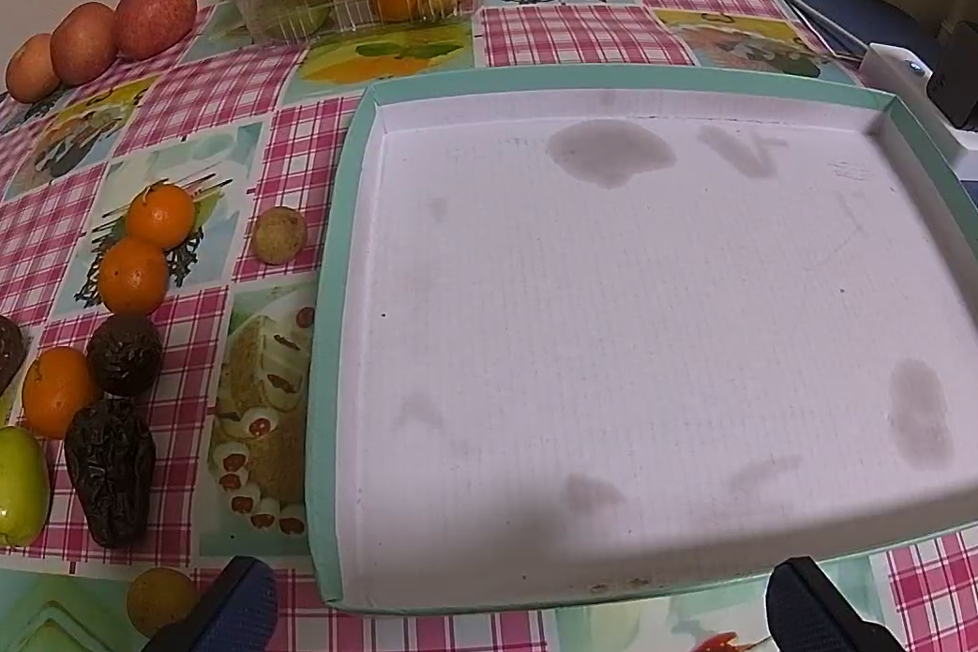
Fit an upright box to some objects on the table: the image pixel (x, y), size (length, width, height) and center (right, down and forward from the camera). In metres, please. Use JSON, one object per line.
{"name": "dark dried date", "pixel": [110, 448], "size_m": [0.051, 0.034, 0.031], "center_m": [-0.139, 0.052, 0.176]}

